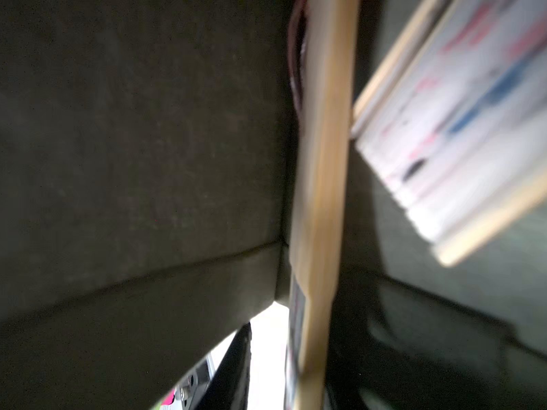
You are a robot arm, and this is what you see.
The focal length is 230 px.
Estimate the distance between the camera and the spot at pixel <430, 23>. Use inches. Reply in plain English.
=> The spot at pixel <430, 23> appears at a camera distance of 1.8 in.
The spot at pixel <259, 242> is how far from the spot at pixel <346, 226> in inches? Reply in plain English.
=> As the crow flies, the spot at pixel <346, 226> to the spot at pixel <259, 242> is 1.3 in.
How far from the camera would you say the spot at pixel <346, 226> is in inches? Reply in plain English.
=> The estimated depth of the spot at pixel <346, 226> from the camera is 2.9 in.
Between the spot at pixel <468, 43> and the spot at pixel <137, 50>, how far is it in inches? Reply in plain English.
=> Measured point to point, the spot at pixel <137, 50> and the spot at pixel <468, 43> are 2.5 in apart.
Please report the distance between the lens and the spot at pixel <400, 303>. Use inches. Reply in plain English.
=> The camera sees the spot at pixel <400, 303> at a depth of 2.4 in.
